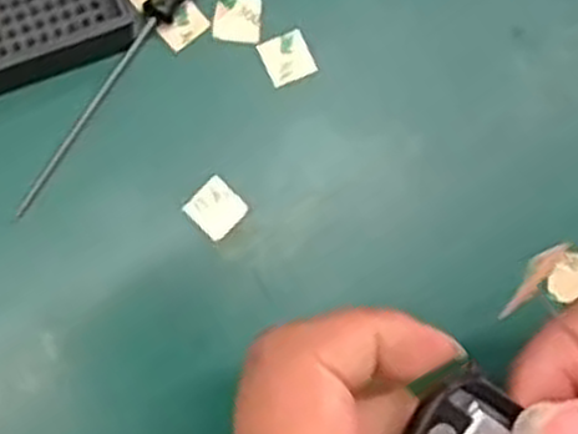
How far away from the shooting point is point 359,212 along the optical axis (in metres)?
0.31

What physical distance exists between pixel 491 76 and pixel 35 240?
157 mm

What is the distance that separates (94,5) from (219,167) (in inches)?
2.53

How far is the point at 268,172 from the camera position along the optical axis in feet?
0.99

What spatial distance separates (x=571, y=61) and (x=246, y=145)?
0.365ft

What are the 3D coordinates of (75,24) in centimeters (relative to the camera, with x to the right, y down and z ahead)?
(-6.6, -6.0, 28.4)

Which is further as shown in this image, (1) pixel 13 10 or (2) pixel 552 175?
(2) pixel 552 175

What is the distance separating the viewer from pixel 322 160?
1.008 ft

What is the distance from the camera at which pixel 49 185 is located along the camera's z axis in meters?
0.29

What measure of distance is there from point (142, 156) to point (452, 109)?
10.2 centimetres

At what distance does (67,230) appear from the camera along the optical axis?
286 mm

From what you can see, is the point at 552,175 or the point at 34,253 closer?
the point at 34,253

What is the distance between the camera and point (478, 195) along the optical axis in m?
0.32

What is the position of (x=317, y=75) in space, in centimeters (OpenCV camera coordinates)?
(0.9, -4.6, 31.0)

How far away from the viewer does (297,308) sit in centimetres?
30.0

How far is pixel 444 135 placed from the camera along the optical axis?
12.43 inches

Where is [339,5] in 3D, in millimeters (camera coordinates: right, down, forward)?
(16, -70, 316)

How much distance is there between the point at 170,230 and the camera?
11.53 inches

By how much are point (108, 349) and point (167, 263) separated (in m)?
0.03

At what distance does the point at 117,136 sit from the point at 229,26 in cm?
5.2
